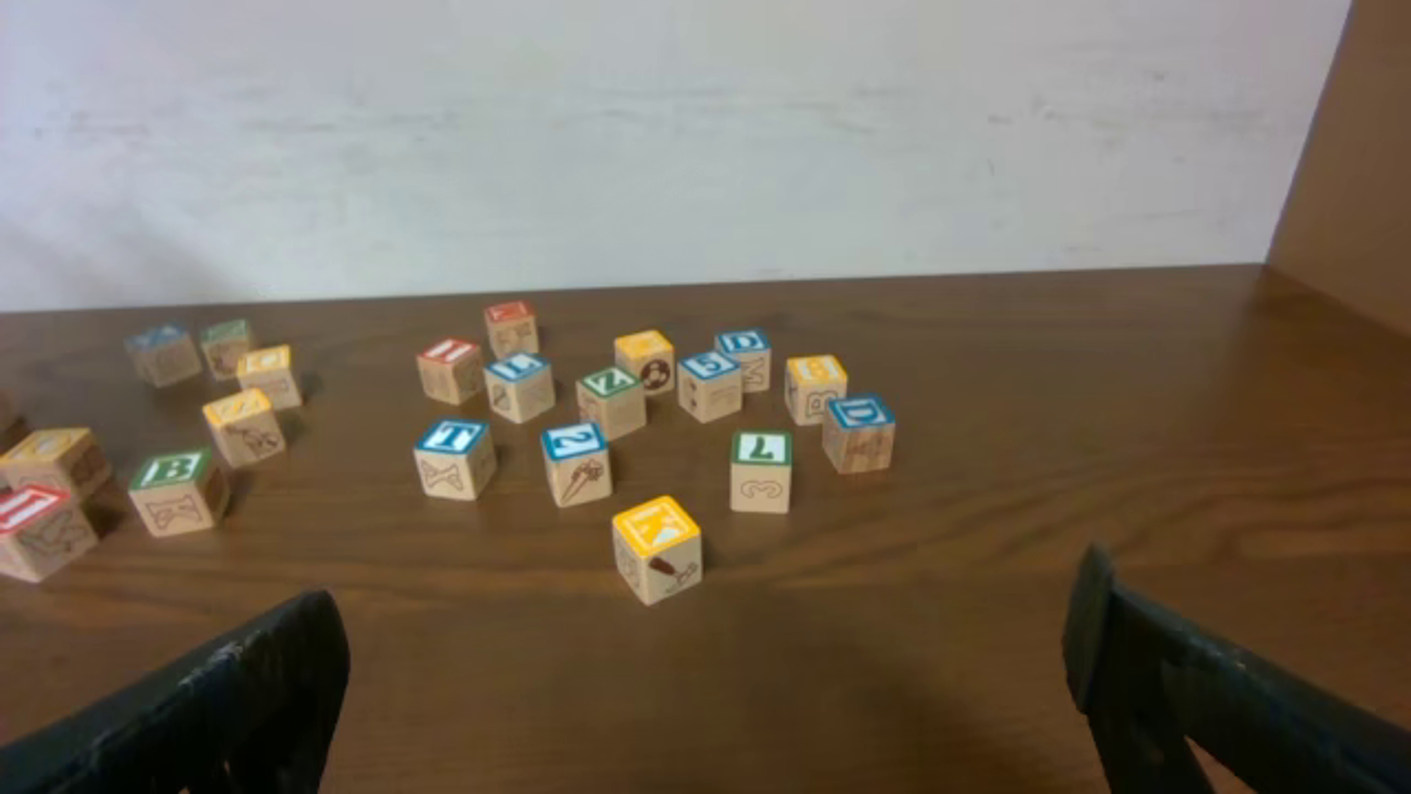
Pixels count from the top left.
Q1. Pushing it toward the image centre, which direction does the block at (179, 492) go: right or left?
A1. right

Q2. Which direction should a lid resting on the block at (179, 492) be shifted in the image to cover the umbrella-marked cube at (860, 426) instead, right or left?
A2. right

